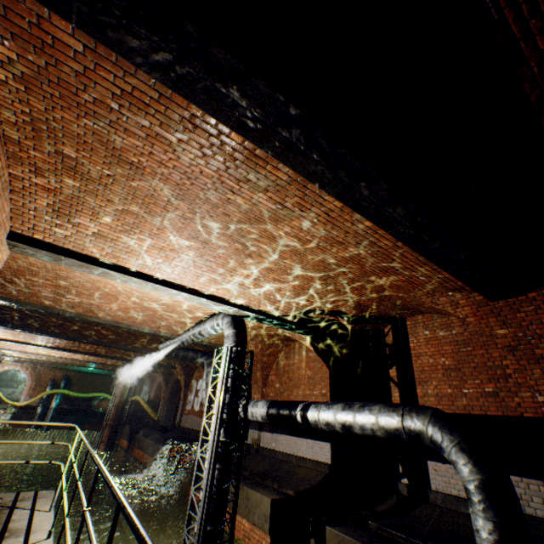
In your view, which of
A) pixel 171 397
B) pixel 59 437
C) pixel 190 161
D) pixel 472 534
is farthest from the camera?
pixel 59 437

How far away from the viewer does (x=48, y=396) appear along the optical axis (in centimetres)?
2905

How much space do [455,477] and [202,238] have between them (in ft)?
24.4

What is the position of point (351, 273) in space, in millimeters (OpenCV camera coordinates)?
(1720, 28, 5887)

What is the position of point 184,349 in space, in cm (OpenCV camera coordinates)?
(-456, 403, 1409)

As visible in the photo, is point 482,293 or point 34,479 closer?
point 482,293

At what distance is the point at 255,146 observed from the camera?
2740 mm

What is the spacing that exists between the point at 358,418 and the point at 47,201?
674 centimetres

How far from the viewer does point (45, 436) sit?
2519 centimetres

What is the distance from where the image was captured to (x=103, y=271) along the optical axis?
574cm

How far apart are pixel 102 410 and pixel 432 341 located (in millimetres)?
29239

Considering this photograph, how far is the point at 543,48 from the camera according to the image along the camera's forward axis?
2.21 m

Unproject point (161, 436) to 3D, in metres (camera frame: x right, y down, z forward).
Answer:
(-6.95, 10.38, 17.17)

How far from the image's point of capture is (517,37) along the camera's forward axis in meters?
2.15

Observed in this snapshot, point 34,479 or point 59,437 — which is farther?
point 59,437

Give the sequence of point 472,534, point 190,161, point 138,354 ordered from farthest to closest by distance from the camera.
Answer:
point 138,354 > point 472,534 > point 190,161

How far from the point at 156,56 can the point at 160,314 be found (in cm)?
864

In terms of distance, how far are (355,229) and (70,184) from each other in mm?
4400

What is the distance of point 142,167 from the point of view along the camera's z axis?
370 centimetres

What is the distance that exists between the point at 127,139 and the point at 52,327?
12.8 meters

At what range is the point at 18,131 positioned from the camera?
338 centimetres

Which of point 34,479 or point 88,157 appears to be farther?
point 34,479

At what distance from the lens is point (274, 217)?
432 centimetres
